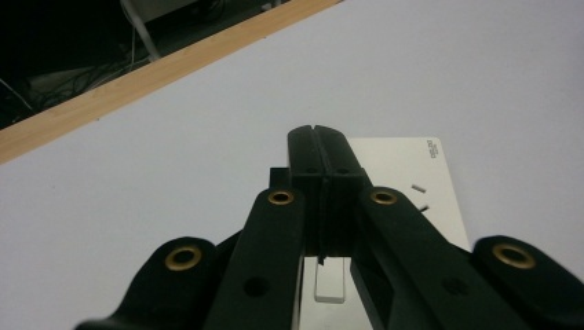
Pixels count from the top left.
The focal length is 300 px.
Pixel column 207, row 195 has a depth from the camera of 224 mm.
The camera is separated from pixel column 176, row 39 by 1818 mm.
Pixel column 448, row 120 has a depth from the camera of 240 mm.
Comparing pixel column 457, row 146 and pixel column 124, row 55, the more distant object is pixel column 124, row 55.
